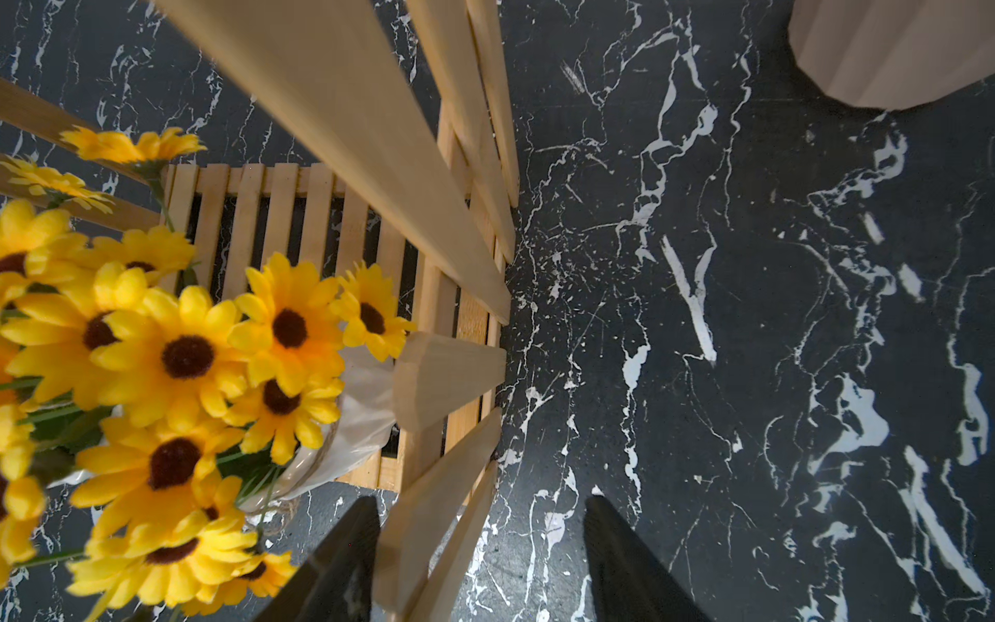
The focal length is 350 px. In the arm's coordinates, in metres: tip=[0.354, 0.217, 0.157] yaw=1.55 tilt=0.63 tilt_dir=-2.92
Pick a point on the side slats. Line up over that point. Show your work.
Side slats: pixel (430, 539)
Spot straight below the gripper: (522, 428)
Offset right in the picture ~ -0.017 m
Offset up in the picture ~ -0.009 m
Picture right, in the arm's axes = (cos(yaw), sin(yaw)) = (cos(1.55), sin(1.55)) = (0.021, 1.000)
Picture up, in the arm's axes = (-sin(yaw), cos(yaw)) = (-1.000, 0.021)
Move = offset right * picture right + offset up * picture up = -0.017 * (0.021, 1.000) + (-0.009) * (-1.000, 0.021) = (0.009, -0.017) m
Target = tip + move = (0.354, 0.217) + (0.009, -0.017) = (0.363, 0.200) m
Distance to move = sqrt(0.009**2 + (-0.017)**2) = 0.019 m
Lined up to begin with (within 0.02 m)? 0.019 < 0.02, so yes
